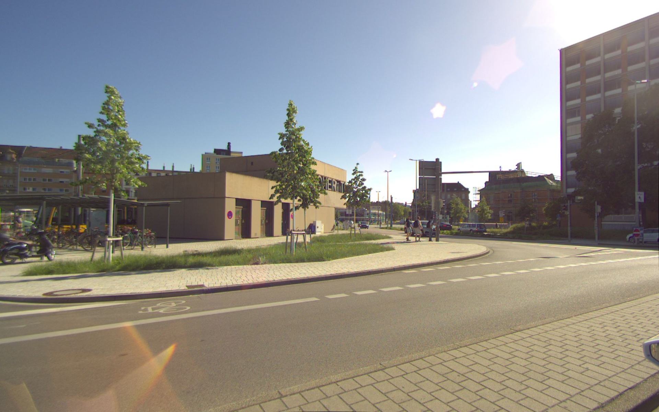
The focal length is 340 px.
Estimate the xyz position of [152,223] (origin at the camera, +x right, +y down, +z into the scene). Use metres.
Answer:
(-13.79, 1.11, 25.97)

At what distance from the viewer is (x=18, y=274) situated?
926 cm

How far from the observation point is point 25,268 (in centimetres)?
987

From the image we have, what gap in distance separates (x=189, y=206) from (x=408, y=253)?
17377mm

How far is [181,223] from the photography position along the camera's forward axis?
2477 cm

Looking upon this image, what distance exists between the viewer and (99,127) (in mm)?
10642

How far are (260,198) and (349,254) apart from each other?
15.3m

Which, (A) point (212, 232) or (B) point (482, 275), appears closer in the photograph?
(B) point (482, 275)

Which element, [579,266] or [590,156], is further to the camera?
[590,156]

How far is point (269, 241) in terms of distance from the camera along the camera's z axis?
71.9 feet

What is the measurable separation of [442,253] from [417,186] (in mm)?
13399

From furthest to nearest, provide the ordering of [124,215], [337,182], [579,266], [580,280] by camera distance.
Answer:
[337,182]
[124,215]
[579,266]
[580,280]

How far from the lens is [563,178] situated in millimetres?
73015

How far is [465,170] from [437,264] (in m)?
18.4

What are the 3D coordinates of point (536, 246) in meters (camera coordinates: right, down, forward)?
(11.24, 1.99, 18.55)

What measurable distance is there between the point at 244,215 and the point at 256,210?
1.15 meters

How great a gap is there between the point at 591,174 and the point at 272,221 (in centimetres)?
4427

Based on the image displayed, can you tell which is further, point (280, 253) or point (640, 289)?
point (280, 253)

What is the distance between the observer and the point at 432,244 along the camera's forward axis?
19.2 metres

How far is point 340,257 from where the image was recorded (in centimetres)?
1250

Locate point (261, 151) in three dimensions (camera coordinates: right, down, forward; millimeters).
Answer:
(-6899, -5308, 33018)

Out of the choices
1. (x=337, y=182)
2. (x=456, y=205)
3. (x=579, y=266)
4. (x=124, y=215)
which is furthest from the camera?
(x=456, y=205)

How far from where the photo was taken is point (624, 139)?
40.6m
